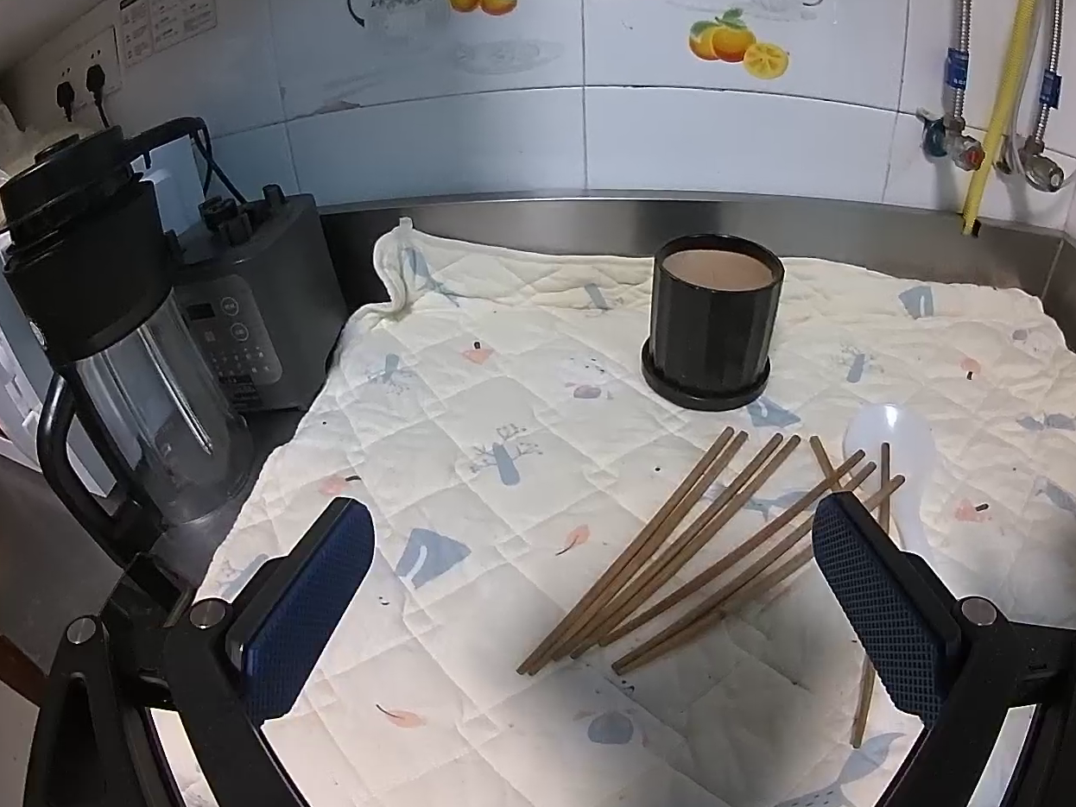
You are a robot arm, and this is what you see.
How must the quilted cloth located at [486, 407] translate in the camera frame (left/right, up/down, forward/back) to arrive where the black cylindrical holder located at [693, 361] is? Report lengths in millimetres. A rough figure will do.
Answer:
right by 164, up by 39, back by 22
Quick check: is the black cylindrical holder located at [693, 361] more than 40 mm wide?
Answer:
yes
